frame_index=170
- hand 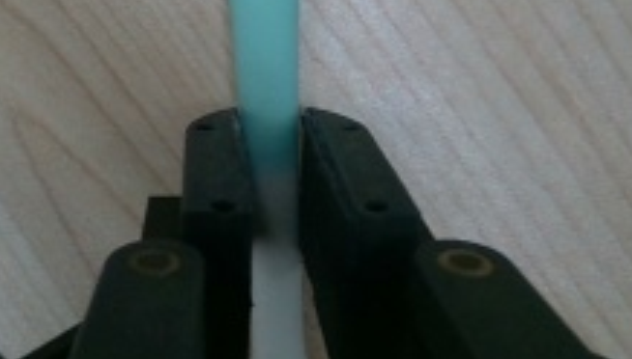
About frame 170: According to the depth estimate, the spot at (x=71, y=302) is 11.1cm from the camera.
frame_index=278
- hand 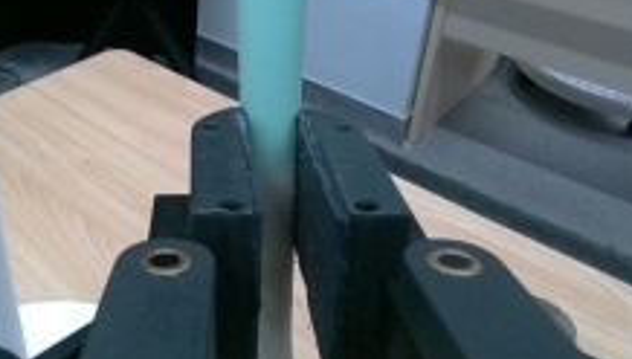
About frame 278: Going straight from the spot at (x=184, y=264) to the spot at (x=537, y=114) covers 203.8cm.
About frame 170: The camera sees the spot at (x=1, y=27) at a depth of 9.9cm.
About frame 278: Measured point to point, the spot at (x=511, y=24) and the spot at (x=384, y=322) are 150.5cm apart.
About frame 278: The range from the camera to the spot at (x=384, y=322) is 8.4cm.
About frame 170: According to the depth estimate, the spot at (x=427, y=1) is 11.0cm from the camera.
